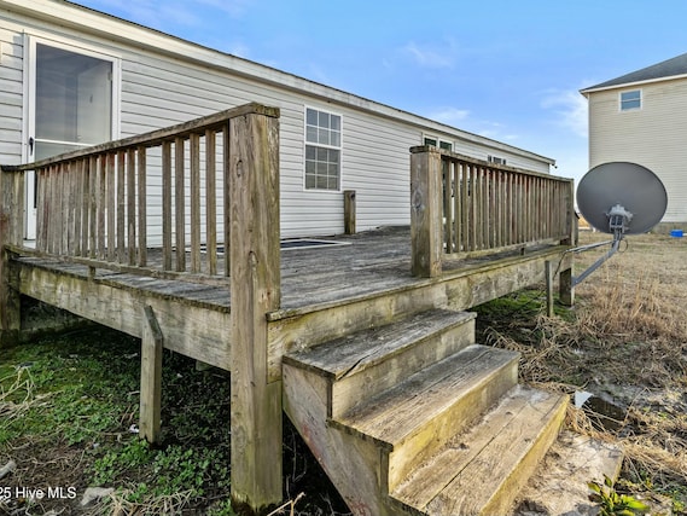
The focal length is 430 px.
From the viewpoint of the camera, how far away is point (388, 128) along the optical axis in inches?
338

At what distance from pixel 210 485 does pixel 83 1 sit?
16.1 feet

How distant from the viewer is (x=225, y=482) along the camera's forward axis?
1.92 m

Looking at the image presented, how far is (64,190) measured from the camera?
3.02m

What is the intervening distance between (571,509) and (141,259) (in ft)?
6.97

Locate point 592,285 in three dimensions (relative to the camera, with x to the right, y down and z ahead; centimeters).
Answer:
(373, 41, 629)

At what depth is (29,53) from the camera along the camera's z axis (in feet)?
13.6

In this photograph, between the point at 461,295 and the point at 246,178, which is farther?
the point at 461,295

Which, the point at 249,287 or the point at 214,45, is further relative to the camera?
the point at 214,45

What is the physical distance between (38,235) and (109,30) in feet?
8.18

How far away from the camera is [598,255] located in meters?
10.3

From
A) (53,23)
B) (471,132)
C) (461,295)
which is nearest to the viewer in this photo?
(461,295)

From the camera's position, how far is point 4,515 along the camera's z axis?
175 centimetres

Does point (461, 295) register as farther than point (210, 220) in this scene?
Yes

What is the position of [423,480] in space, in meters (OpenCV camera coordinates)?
(0.27, 0.74, 1.41)

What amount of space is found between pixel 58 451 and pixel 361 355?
5.61 ft

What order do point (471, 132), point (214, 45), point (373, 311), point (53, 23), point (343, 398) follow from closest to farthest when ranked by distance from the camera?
point (343, 398) < point (373, 311) < point (53, 23) < point (214, 45) < point (471, 132)

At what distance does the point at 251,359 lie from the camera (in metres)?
1.62

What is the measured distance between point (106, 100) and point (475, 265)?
444cm

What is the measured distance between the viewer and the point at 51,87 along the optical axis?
4.93 meters

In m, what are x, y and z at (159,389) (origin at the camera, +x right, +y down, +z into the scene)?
(-0.96, 0.69, 2.26)

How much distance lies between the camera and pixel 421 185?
8.07 ft

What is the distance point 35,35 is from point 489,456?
5.24 meters
